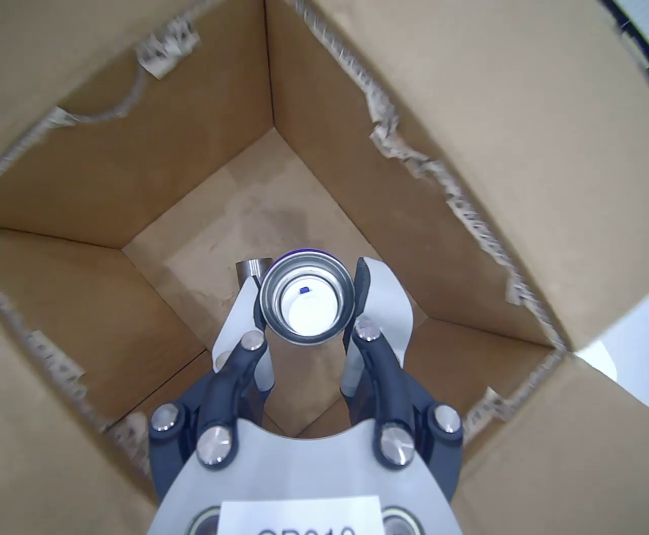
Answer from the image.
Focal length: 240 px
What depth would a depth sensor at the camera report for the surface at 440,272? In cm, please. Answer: 20
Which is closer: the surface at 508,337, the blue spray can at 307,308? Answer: blue spray can at 307,308
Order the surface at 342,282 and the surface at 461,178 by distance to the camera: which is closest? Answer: surface at 342,282
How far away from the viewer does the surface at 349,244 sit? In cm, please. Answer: 29
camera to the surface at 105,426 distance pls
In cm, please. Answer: 13
